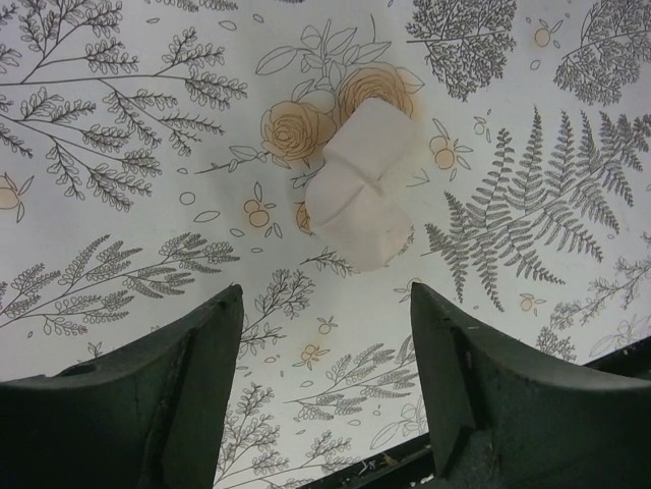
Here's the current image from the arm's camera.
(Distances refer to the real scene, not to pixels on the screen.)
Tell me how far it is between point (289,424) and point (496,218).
15.5 centimeters
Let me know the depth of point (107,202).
16.7 centimeters
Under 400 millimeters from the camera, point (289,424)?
yes
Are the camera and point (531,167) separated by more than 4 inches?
yes
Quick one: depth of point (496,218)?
21.5 centimeters
